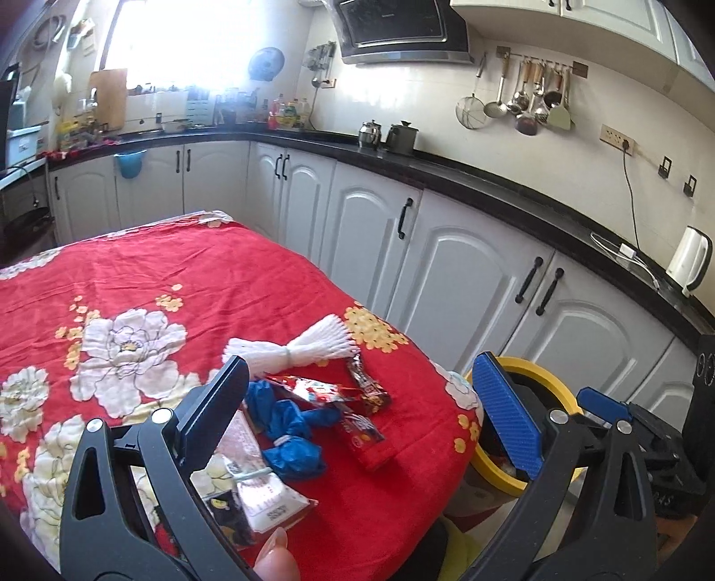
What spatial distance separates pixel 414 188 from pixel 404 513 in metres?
0.750

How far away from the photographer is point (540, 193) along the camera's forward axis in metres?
0.918

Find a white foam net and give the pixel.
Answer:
[291,349]

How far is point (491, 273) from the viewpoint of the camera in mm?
641

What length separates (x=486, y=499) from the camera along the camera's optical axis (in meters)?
0.301

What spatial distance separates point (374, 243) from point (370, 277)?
12.4 cm

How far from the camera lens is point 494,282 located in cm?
63.9

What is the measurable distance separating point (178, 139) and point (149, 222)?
1.603 feet

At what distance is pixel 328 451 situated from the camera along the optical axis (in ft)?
0.701

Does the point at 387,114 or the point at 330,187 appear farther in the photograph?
the point at 387,114

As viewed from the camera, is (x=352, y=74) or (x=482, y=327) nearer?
(x=482, y=327)

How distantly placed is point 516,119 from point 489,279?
812mm

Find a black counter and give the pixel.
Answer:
(492, 188)

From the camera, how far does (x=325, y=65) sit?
5.107 feet

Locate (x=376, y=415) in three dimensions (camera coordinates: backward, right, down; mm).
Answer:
(-257, 20, 133)

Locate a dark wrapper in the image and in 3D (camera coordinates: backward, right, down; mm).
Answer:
(367, 385), at (-275, 10, 105)

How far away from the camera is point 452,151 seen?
1161 mm

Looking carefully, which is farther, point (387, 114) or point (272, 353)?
point (387, 114)

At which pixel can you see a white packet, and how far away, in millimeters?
(268, 496), 142 millimeters

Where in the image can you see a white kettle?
(691,259)

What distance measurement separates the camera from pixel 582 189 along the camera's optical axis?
0.769m

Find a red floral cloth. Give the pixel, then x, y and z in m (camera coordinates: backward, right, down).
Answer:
(134, 277), at (-0.341, -0.363, -0.011)

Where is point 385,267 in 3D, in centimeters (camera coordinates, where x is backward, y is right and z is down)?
(-90.5, 9.3, -5.9)
